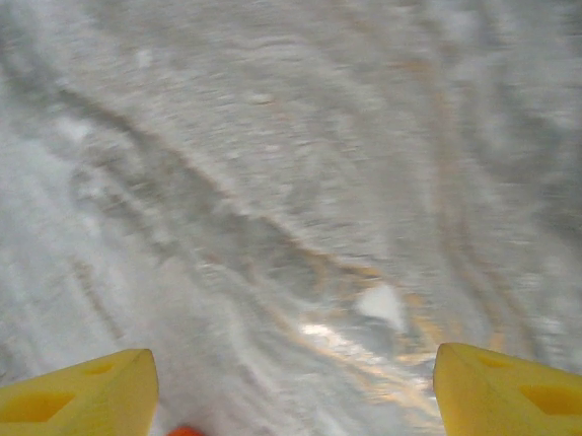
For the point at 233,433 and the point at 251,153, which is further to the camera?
the point at 233,433

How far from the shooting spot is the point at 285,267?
183mm

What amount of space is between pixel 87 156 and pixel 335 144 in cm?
17.7

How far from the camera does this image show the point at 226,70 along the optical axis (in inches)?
7.34

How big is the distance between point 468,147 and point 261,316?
0.12 metres

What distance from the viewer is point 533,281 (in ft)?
0.43

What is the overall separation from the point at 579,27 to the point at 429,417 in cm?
14.4

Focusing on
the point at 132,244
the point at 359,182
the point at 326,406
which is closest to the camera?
the point at 359,182

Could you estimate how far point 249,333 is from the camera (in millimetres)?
200

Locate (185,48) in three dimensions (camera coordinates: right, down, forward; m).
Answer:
(-0.053, -0.086, 0.198)

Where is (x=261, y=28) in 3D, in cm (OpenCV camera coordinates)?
(-1.3, -8.3, 17.3)

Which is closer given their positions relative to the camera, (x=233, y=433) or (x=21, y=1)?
(x=233, y=433)

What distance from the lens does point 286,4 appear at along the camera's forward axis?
0.17m

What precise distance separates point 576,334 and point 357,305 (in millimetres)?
75

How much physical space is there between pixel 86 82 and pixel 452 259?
0.23m

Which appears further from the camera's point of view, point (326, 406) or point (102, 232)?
point (102, 232)

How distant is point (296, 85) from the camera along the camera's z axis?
168 mm

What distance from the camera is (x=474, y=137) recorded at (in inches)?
5.27

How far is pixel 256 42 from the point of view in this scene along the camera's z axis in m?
0.18

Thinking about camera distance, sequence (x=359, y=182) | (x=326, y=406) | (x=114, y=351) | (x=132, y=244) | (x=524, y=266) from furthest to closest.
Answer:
(x=114, y=351) → (x=132, y=244) → (x=326, y=406) → (x=359, y=182) → (x=524, y=266)

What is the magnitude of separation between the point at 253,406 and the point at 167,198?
120 mm

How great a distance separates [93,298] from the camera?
0.27 meters

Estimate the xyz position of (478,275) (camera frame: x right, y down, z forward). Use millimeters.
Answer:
(66, 20, 139)
